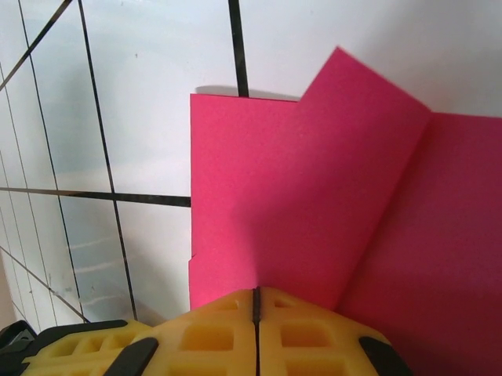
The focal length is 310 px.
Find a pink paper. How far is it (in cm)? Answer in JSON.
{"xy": [293, 180], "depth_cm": 7.6}
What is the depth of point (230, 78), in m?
0.09
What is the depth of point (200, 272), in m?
0.11
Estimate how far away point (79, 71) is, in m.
0.16
